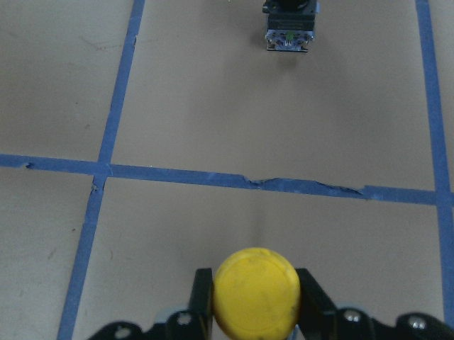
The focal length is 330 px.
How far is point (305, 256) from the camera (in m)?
0.22
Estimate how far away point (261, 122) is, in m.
0.25
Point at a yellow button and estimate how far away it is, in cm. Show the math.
Location: (257, 292)
Endpoints: (213, 293), (300, 293)
Size in the image = 300 − 213 = 87 px
True size ≈ 3.6 cm
Distance from the camera = focal length × true size / size in the image = 330 × 3.6 / 87 = 13.7 cm
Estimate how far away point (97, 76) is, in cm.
26.6
